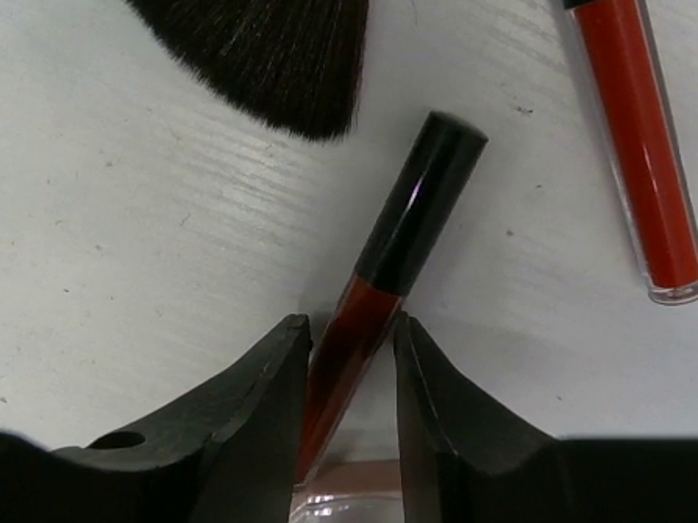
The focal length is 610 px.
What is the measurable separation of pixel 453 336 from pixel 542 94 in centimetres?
6.0

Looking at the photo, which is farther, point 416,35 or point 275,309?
point 275,309

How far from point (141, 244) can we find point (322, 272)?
4.4cm

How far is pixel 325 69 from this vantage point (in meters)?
0.126

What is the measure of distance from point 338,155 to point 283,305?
4.0cm

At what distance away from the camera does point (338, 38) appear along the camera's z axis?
0.122 meters

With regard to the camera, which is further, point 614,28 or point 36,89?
point 36,89

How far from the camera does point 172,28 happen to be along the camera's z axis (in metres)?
0.120

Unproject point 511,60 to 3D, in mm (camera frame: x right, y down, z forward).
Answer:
(33, -41, 123)

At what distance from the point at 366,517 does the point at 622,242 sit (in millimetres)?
91

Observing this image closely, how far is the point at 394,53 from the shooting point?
0.411ft

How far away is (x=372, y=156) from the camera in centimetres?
13.4

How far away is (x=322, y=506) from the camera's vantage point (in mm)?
155

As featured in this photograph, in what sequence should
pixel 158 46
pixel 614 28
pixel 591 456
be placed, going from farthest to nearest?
pixel 158 46 > pixel 614 28 > pixel 591 456

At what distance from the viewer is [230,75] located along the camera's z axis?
12.6cm

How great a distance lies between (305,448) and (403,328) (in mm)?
45

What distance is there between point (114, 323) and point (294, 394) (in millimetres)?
61

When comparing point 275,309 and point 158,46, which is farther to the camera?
point 275,309

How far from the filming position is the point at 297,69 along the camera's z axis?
125 mm

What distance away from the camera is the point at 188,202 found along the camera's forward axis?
14.3 cm

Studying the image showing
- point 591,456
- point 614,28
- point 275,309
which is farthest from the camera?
point 275,309

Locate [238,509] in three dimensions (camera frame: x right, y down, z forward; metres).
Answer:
(-0.014, 0.031, 0.076)

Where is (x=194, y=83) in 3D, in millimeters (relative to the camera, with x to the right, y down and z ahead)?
(-33, -38, 133)
